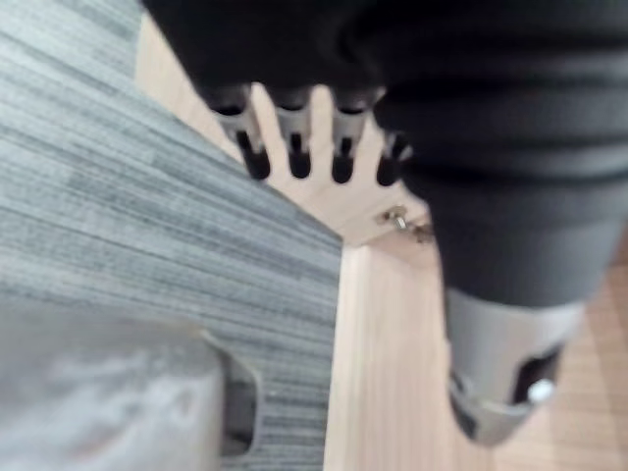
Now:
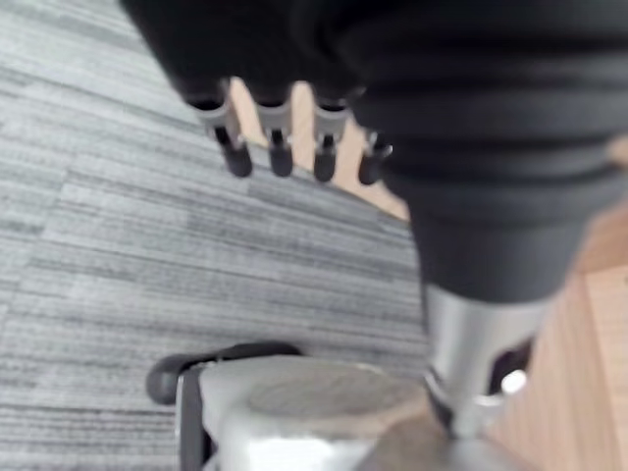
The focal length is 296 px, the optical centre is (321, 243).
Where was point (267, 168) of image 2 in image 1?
[181, 144]
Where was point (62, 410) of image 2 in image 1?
out of view
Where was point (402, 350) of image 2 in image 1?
[300, 348]
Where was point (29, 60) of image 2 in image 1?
out of view
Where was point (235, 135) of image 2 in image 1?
on the gripper
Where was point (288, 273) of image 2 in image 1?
[186, 253]
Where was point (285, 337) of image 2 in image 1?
[168, 320]
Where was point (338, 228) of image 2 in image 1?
[250, 217]
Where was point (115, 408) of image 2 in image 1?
out of view
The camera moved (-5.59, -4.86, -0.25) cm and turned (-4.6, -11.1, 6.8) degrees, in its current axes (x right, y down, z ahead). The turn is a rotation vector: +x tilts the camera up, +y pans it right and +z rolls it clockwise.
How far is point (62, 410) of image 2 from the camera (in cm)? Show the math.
Match in image 1: out of view, so can't triangulate
Depth ≈ 31.3 cm
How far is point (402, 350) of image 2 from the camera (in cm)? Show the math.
Match in image 1: (300, 348)
Lens distortion: small
With the camera's turn undone = (300, 348) rotated by (4.6, 11.1, -6.8) degrees = (368, 321)
Disparity in x = 368 − 402 = -34 px
Pixels from centre = 368 − 321 = 47 px
Depth = (focal length × move right − pixels from centre × move ahead) ÷ disparity = (296 × (-5.59) − 47 × (-0.25)) ÷ (-34) = (-1654.64 − (-11.75)) ÷ (-34) = -1642.89 ÷ (-34) = 48.3 cm
